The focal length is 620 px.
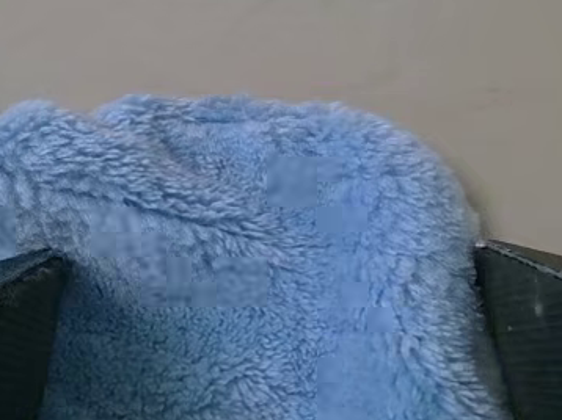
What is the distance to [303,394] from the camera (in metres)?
0.094

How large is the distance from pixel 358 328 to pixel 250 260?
20 millimetres

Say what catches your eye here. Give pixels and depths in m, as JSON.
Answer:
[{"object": "towel", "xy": [186, 326], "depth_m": 0.096}]

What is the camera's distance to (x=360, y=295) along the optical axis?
97 millimetres

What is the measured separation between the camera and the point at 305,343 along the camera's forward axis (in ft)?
0.317

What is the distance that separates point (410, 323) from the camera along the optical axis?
0.305ft

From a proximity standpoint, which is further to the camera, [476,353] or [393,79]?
[393,79]

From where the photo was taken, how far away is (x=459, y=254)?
0.099 m

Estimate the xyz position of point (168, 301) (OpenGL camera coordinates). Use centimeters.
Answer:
(-1.8, -1.4, -9.6)

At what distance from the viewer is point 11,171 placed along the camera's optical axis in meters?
0.092

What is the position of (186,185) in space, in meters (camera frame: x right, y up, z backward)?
(-0.016, 0.004, -0.100)

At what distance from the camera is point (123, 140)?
10.2 cm

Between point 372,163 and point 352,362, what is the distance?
1.28 inches

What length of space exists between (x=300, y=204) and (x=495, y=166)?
4.1cm

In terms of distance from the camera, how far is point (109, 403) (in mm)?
92

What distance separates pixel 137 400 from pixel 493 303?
5.6 centimetres
